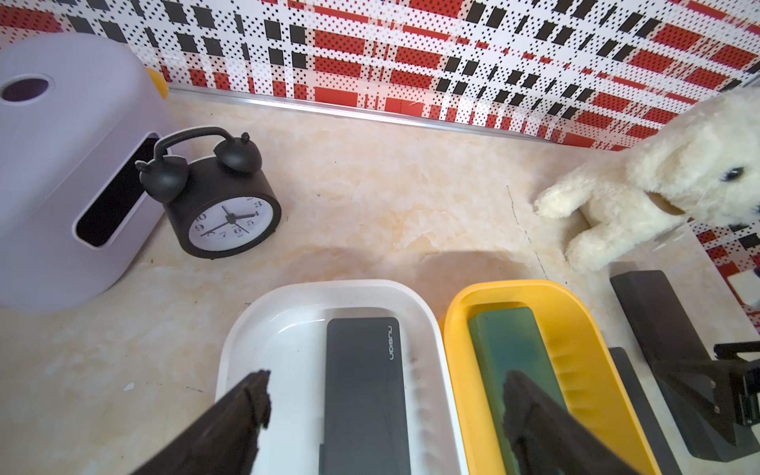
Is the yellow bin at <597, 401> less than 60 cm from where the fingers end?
yes
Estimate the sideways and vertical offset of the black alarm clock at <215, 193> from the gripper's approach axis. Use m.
It's 0.133 m to the left and 0.020 m up.
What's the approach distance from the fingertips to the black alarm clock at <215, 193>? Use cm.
About 13.9 cm along the axis.
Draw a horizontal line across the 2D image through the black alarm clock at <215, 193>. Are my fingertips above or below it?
In the 2D image, the fingertips are below the black alarm clock at <215, 193>.
